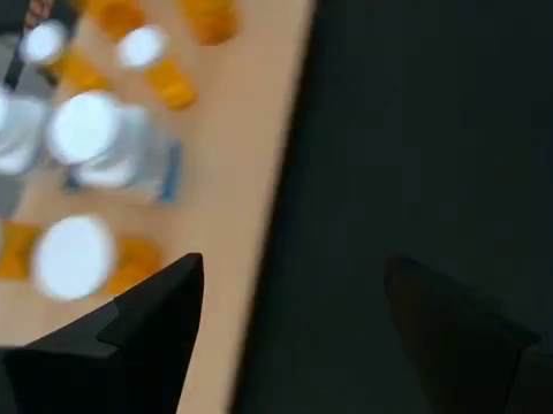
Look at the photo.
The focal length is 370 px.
Which is nearer to us in this shot, pixel (380,316) or pixel (221,365)? -> pixel (221,365)
Give me the range from the camera to pixel (436,316). -> about 81 mm
Say the depth of pixel (156,90). -> about 256 mm
camera to pixel (468,175) distance pls -> about 278 mm
From the camera, how far is pixel (388,97)? -> about 301 mm
Work out how far pixel (186,41) is from pixel (468,175). -> about 235 mm
